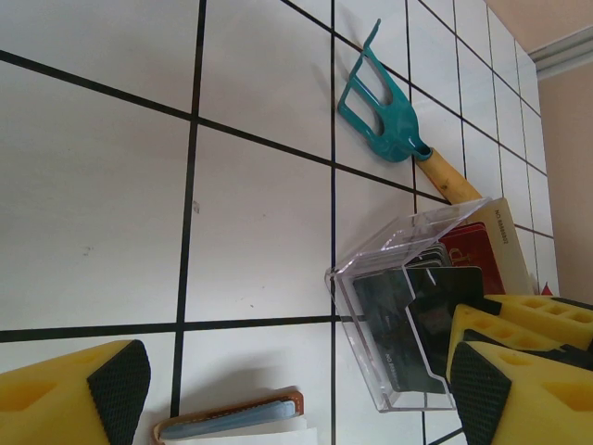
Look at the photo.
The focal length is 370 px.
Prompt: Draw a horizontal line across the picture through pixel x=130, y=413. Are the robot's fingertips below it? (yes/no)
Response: No.

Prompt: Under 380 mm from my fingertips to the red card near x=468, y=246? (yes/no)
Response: Yes

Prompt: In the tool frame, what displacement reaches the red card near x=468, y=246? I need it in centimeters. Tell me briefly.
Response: Move 11.2 cm right, 4.7 cm down and 14.0 cm forward.

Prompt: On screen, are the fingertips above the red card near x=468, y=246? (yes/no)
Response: No.

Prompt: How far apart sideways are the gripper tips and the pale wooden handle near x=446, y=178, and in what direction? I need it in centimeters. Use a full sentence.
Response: To line the gripper up with the pale wooden handle near x=446, y=178, it needs to move 12.7 cm right.

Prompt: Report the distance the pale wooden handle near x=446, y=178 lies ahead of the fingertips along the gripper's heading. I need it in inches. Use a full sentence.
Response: Measured along the approach axis, the fingertips are short of the pale wooden handle near x=446, y=178 by 9.1 in.

